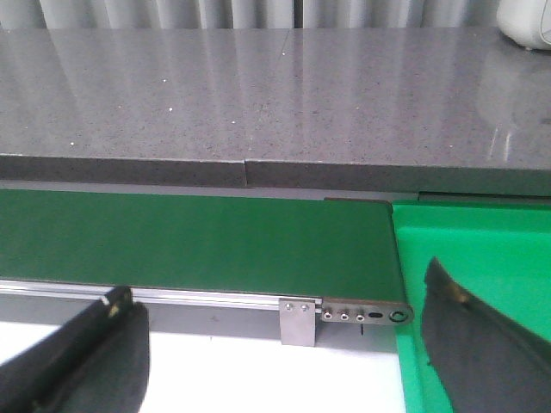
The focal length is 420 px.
The distance between the lens and the bright green bin at <473, 249> is 53.0 cm.
Going straight from the bright green bin at <473, 249> to the spot at <225, 144> covers 34.5 cm.
Comparing the spot at <323, 352> with the spot at <214, 118>, the object at greater depth is the spot at <214, 118>.
Taking depth into account, the spot at <214, 118> and the spot at <371, 151> are 24.5 cm apart.
Between the spot at <476, 292> and the spot at <549, 124>, the one lying at greater depth is the spot at <549, 124>.
The photo places the spot at <128, 128> at a depth of 62.7 cm.
Measured point to point, the spot at <549, 124> and the spot at <323, 352> are 45.3 cm apart.
